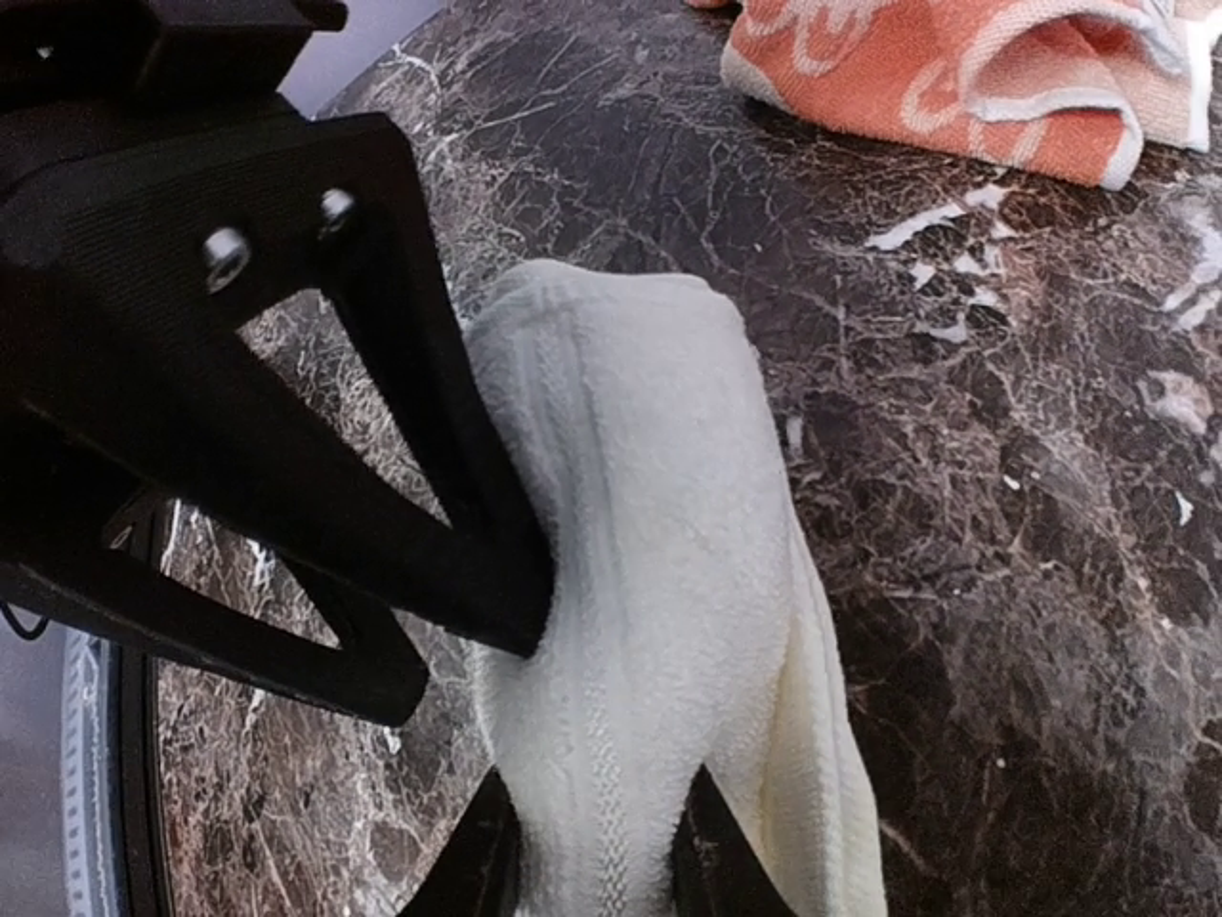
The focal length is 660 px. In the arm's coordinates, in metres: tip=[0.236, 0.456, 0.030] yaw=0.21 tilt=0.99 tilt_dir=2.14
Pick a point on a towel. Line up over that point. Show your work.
Towel: at (684, 658)
Where the gripper would land: (664, 784)
Error right in the picture ≈ 0.021 m
Error up in the picture ≈ 0.019 m
Picture right, in the arm's axes = (cos(yaw), sin(yaw)) = (cos(0.21), sin(0.21)) = (0.978, 0.208)
Picture up, in the arm's axes = (-sin(yaw), cos(yaw)) = (-0.208, 0.978)
Move = error right × picture right + error up × picture up = 0.021 × (0.978, 0.208) + 0.019 × (-0.208, 0.978) = (0.017, 0.023) m
Goal = tip + move = (0.236, 0.456) + (0.017, 0.023) = (0.253, 0.479) m
Distance to move = √(0.017² + 0.023²) = 0.029 m
Lined up before the move (within 0.02 m)? 0.029 ≥ 0.02, so no
